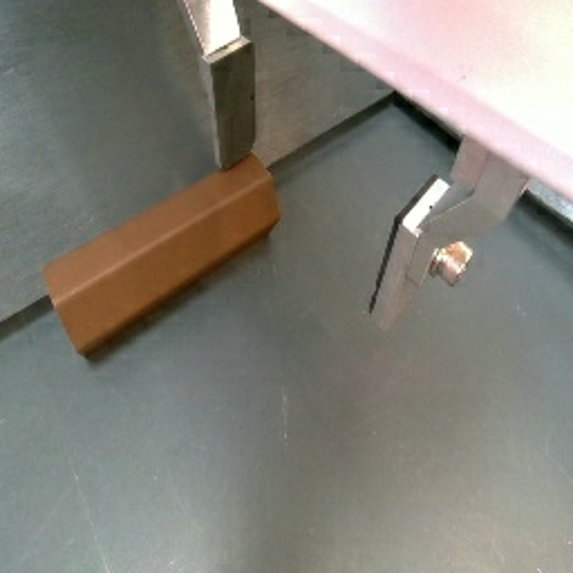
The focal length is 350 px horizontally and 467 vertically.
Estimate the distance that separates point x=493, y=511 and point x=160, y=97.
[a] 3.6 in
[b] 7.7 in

[b] 7.7 in

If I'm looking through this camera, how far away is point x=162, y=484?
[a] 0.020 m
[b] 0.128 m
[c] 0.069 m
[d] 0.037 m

[b] 0.128 m

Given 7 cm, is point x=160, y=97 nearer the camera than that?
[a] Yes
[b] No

[b] No

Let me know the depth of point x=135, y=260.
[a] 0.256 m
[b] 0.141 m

[b] 0.141 m

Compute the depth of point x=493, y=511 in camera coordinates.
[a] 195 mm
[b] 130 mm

[b] 130 mm

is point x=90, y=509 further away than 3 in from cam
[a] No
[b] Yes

[b] Yes

